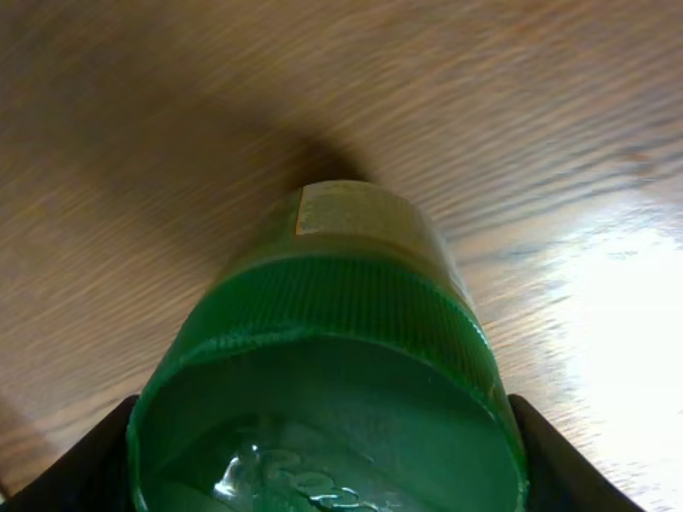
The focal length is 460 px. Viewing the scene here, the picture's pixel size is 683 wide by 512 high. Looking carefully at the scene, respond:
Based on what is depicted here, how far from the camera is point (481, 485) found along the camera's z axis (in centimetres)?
7.0

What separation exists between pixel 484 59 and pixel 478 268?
0.070m

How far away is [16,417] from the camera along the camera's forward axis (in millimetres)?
198

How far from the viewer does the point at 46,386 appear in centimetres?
19.2

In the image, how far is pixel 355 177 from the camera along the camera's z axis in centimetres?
16.0

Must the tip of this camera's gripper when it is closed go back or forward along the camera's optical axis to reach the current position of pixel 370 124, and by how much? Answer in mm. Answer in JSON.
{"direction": "forward", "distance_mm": 60}

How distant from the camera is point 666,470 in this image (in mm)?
198

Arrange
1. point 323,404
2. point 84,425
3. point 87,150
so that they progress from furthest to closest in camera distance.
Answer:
point 84,425 > point 87,150 > point 323,404

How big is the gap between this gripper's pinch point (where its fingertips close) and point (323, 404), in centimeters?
3.0

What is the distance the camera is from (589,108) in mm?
152

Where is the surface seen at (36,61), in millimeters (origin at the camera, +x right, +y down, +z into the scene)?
(-104, -66, 149)

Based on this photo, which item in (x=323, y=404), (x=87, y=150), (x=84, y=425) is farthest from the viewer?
(x=84, y=425)

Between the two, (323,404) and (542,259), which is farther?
(542,259)

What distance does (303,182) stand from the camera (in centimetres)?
16.1

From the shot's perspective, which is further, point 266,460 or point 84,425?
point 84,425

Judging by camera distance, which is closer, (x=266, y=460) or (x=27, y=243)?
(x=266, y=460)

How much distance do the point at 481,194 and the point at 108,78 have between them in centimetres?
13.3

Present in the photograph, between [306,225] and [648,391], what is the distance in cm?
16.7

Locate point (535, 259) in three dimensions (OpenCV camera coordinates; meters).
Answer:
(0.069, 0.001, 0.169)

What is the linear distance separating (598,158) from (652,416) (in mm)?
108

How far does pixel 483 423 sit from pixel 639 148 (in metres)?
0.132

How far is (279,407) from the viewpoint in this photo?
0.068m

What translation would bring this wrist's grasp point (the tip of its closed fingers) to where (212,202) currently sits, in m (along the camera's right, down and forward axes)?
(-0.041, -0.054, 0.069)

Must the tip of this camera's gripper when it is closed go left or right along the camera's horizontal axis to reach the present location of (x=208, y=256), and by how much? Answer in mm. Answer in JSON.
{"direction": "left", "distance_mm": 44}

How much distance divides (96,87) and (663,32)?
0.596ft

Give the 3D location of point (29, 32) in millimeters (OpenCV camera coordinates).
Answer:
(-104, -75, 147)

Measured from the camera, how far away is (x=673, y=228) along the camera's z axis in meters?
0.164
